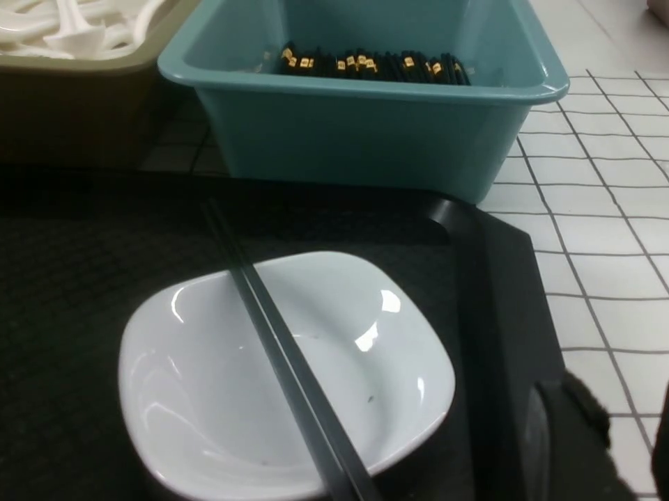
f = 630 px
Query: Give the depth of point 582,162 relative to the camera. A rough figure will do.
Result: About 47 centimetres.
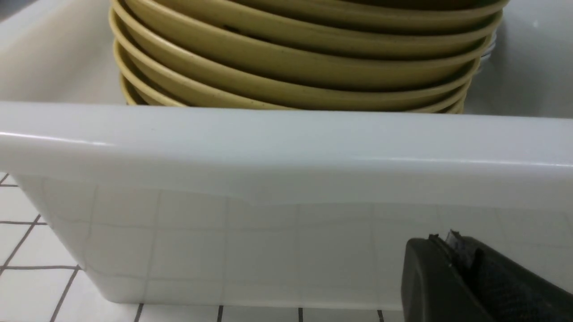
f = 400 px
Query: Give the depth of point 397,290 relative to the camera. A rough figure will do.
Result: About 23 centimetres.
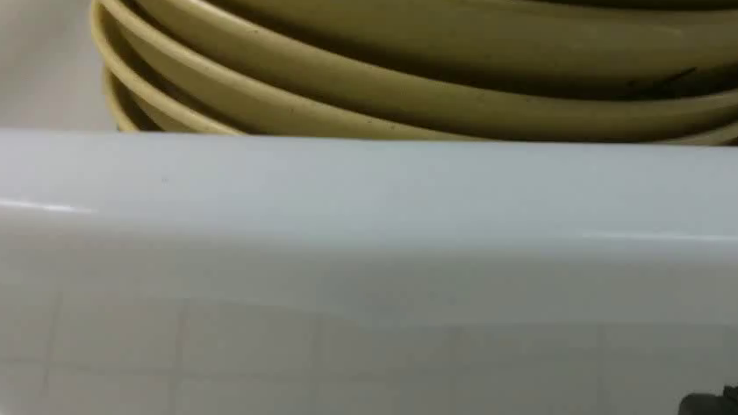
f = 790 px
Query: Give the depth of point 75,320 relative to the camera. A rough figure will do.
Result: About 18 centimetres.
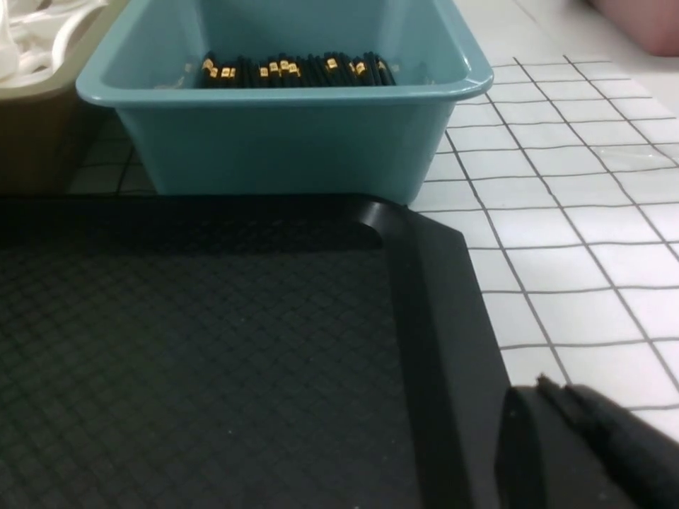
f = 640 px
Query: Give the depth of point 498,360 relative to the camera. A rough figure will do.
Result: About 27 centimetres.
